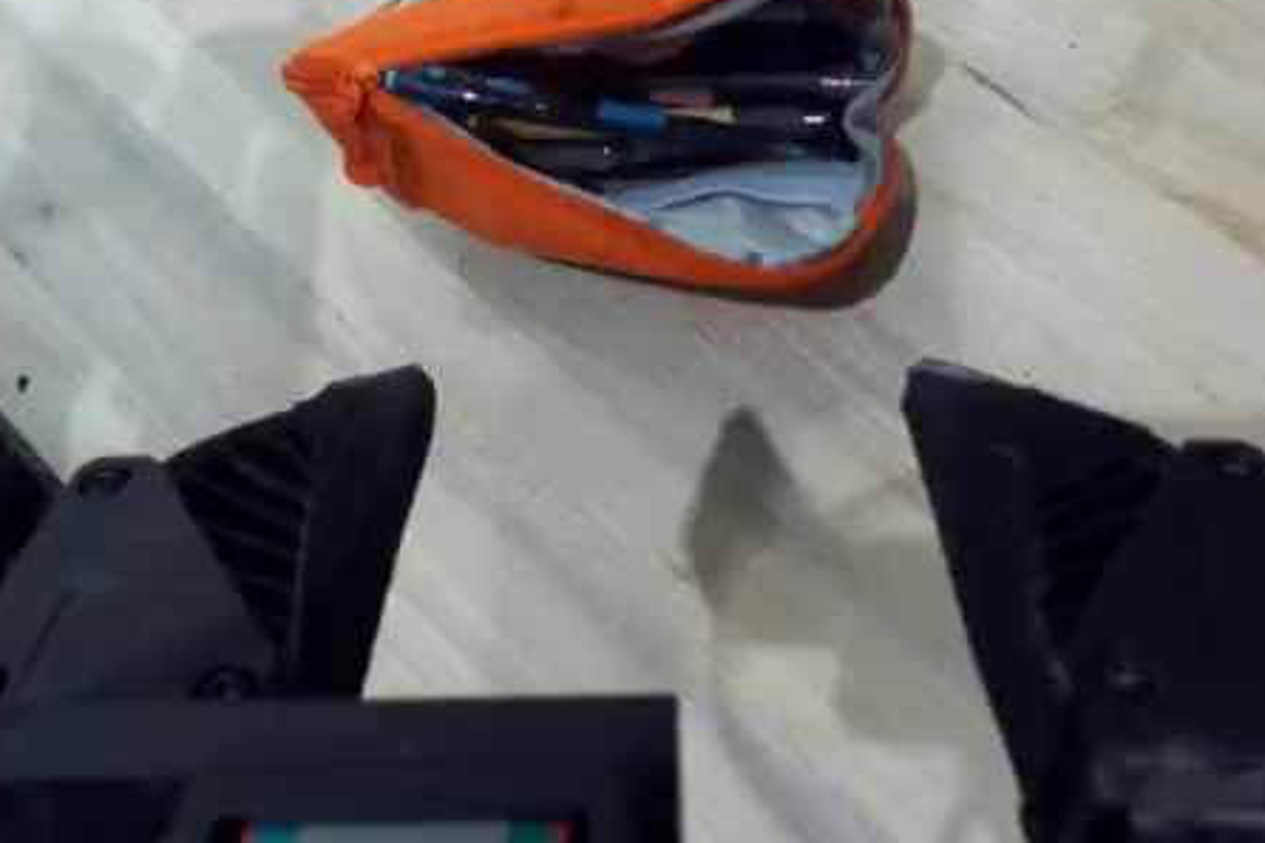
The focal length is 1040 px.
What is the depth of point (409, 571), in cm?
42.4
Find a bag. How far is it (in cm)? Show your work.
Location: (614, 103)
Edge pixels: (289, 86), (876, 114)
Size in the image = √((876 − 289)² + (114 − 86)²) = 588 px
Physical size ≈ 20.7 cm
Distance from the camera = focal length × physical size / size in the image = 1040 × 20.7 / 588 = 36.6 cm
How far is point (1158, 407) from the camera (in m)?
0.346
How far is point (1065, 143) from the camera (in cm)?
36.3
